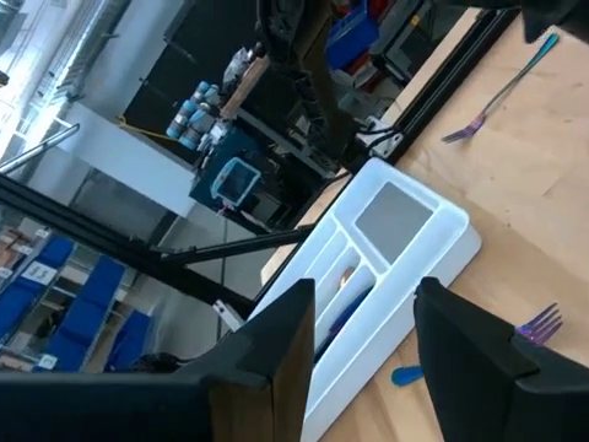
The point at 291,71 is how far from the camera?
Somewhere near 43 cm.

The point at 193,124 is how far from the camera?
Somewhere near 275 cm.

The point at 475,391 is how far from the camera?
Somewhere near 7 cm.

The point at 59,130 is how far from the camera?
Somewhere near 486 cm.

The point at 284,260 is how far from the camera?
Somewhere near 82 cm.

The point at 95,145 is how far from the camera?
Somewhere near 498 cm.

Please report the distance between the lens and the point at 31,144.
It's 481 cm away.

